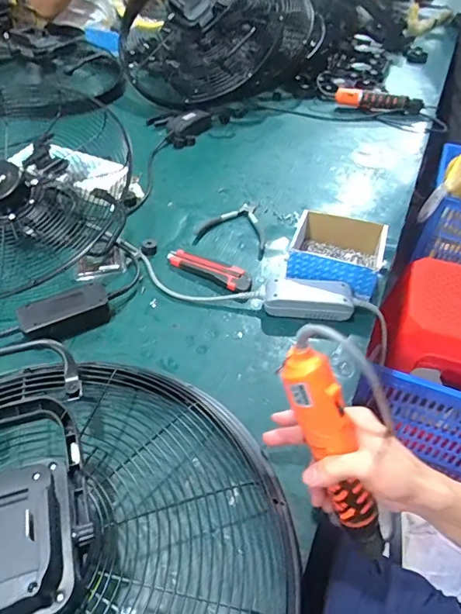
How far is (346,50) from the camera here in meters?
1.360

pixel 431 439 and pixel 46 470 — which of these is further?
pixel 431 439

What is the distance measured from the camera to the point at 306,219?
0.687m

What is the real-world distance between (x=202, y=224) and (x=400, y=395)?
2.013 ft

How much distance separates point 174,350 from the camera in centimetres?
59.2

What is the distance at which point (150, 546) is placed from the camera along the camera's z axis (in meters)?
0.424

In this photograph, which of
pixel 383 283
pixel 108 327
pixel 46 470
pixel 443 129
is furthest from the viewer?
pixel 443 129

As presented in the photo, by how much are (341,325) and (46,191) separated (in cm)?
52.4

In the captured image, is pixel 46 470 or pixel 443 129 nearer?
pixel 46 470

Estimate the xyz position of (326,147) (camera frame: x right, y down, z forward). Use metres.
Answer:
(0.219, -0.364, 1.000)

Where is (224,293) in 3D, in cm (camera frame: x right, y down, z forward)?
(-0.9, -2.0, 65.4)

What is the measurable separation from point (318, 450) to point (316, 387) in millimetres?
70

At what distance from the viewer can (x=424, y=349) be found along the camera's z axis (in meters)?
0.963

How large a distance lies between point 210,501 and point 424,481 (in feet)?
0.674

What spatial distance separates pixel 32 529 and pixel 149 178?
0.674 metres

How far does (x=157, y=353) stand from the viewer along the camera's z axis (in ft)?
1.920

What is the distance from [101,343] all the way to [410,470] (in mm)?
401

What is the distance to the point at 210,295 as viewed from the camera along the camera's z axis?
25.82 inches

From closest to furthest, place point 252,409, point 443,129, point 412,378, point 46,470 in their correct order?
point 46,470 < point 252,409 < point 412,378 < point 443,129

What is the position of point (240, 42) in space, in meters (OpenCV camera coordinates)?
(0.025, -0.637, 1.053)

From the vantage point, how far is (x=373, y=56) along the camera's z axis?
1394 mm

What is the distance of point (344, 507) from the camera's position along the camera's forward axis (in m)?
0.409

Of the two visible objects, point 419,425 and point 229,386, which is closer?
point 229,386
